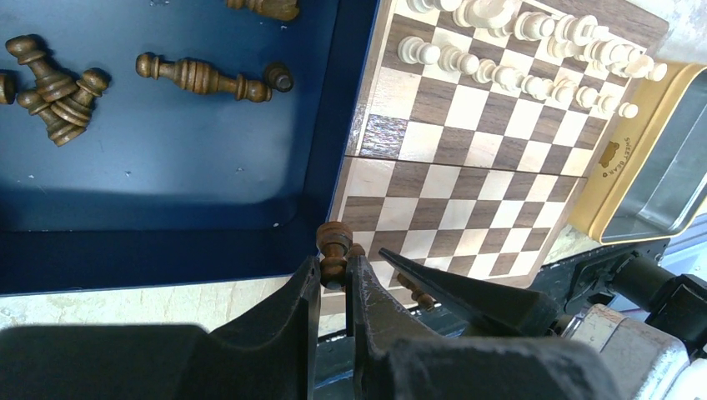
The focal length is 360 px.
The direct distance between the dark pawn seen at (x=335, y=239) and the board seen at (x=467, y=196) works out to 183 millimeters.
From the viewpoint, the board seen at (x=467, y=196) is farther than the dark pawn seen at (x=335, y=239) by approximately 151 millimeters.
In the depth comparison of pixel (x=436, y=82) and pixel (x=466, y=196), the closer one is pixel (x=436, y=82).
